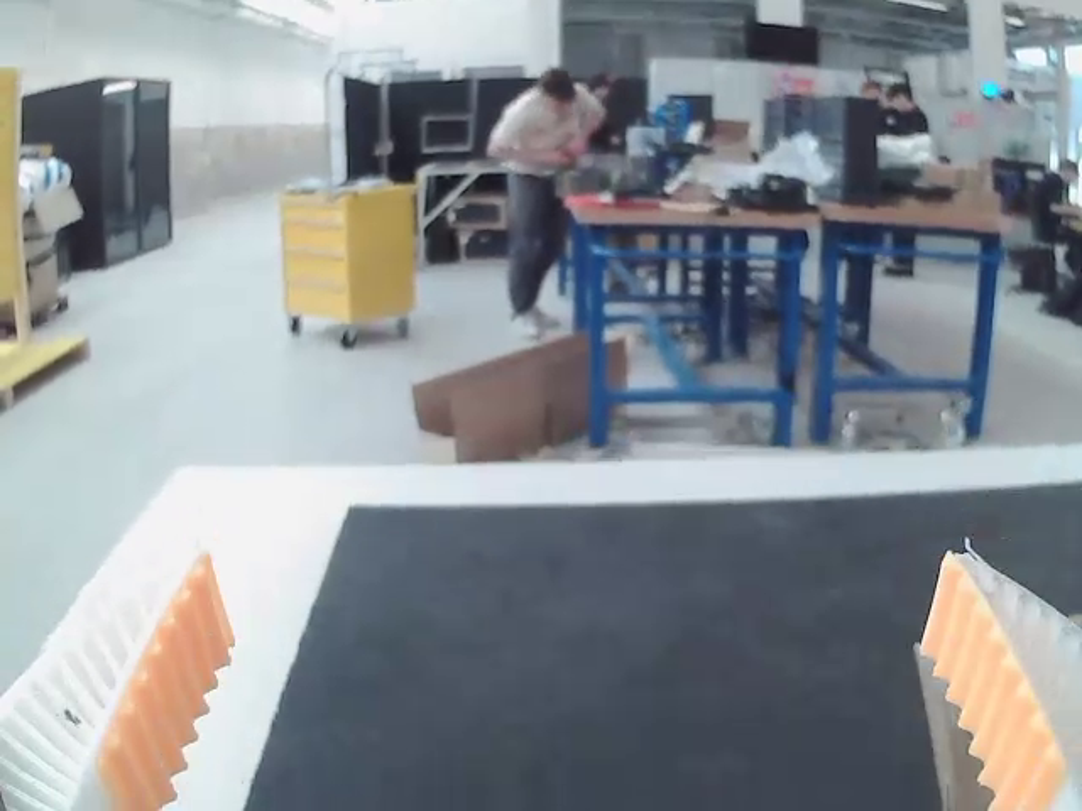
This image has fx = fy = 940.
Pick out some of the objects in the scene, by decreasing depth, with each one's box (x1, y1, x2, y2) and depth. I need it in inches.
black monitor: [744, 19, 820, 66], 270.9 in
black office chair: [1008, 193, 1057, 296], 257.6 in
black cabinet: [22, 78, 172, 270], 243.0 in
brown cardboard box: [24, 188, 83, 237], 208.8 in
yellow tool cabinet: [281, 184, 416, 348], 170.1 in
yellow wooden pallet: [0, 336, 90, 411], 154.4 in
clear plastic bag: [877, 133, 937, 169], 128.0 in
clear plastic bag: [676, 132, 833, 198], 123.3 in
blue workbench: [561, 204, 817, 448], 122.4 in
blue workbench: [810, 204, 1003, 444], 121.3 in
brown cardboard box: [413, 335, 627, 463], 118.4 in
black computer tower: [762, 96, 881, 204], 113.5 in
black mat: [247, 487, 1082, 811], 28.6 in

